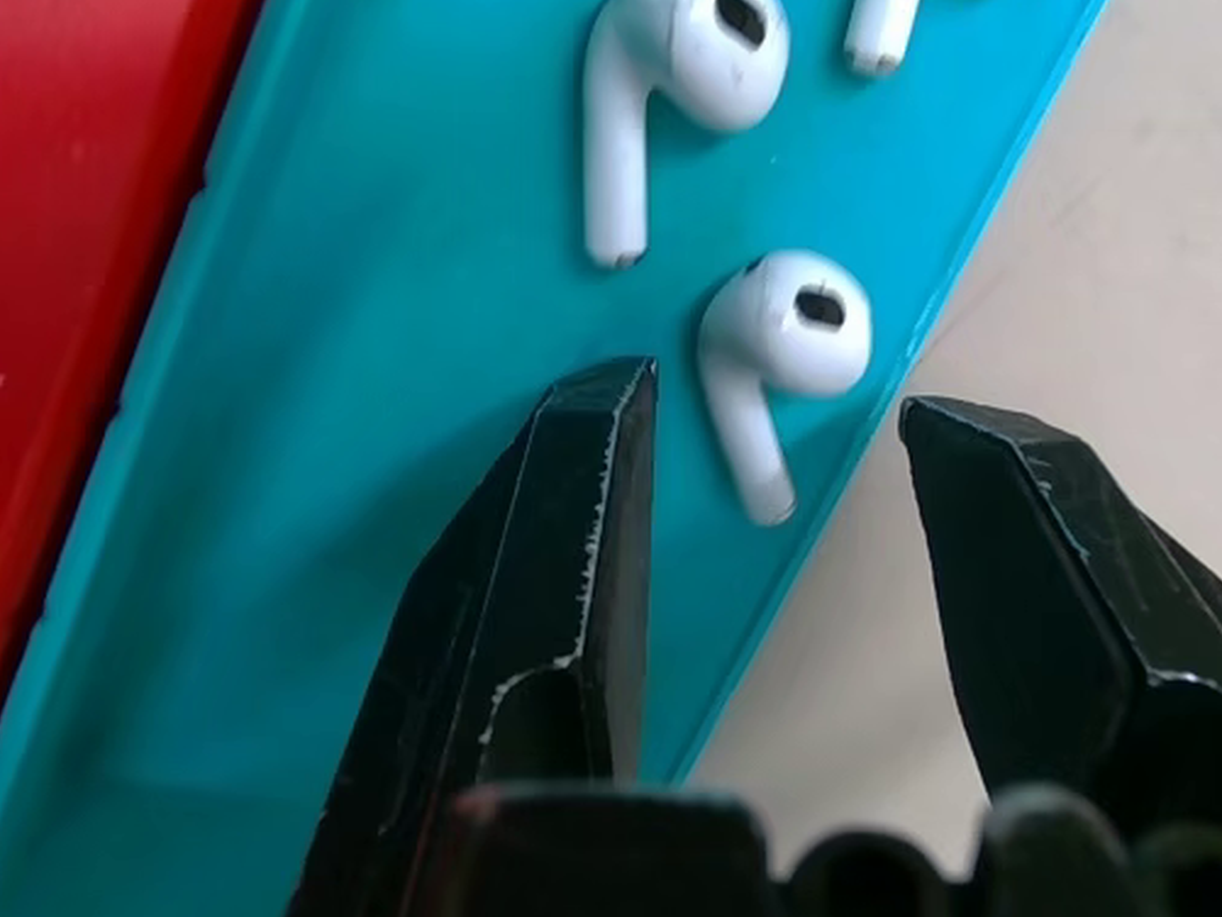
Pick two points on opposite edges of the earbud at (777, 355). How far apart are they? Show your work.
True size ≈ 2.4 cm
Opposite edges: (725, 457), (826, 262)
Apparent size = sqrt((826 - 725)^2 + (457 - 262)^2) = 220 px
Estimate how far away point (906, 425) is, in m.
0.108
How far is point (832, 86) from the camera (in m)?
0.101
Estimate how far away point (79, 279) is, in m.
0.069
